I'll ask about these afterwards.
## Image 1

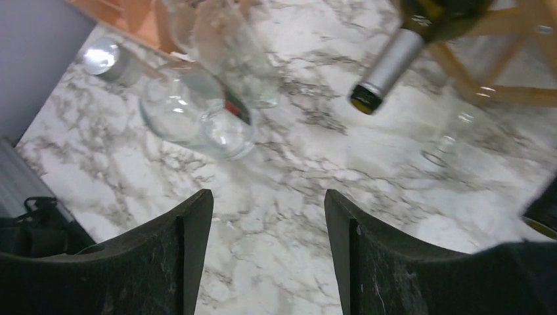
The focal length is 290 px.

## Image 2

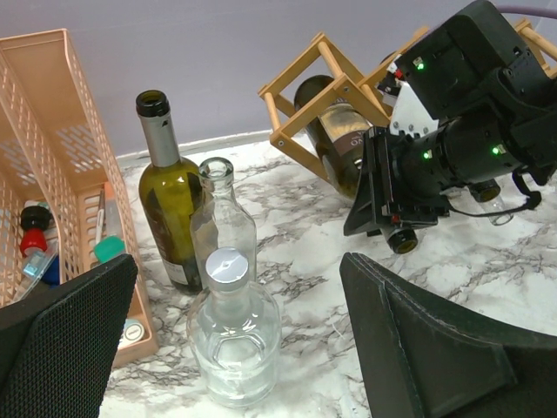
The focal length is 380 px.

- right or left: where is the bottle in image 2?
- left
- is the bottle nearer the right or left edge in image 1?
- left
